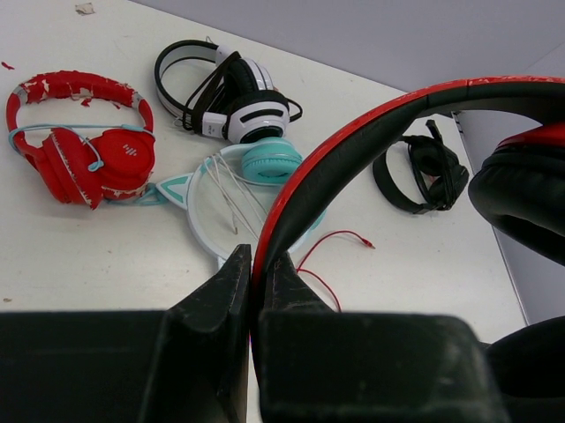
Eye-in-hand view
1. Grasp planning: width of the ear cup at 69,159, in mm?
approximately 38 millimetres
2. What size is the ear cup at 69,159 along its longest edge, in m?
approximately 0.093 metres
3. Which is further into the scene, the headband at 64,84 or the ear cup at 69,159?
the headband
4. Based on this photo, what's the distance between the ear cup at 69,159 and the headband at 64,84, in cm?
approximately 15.0 centimetres
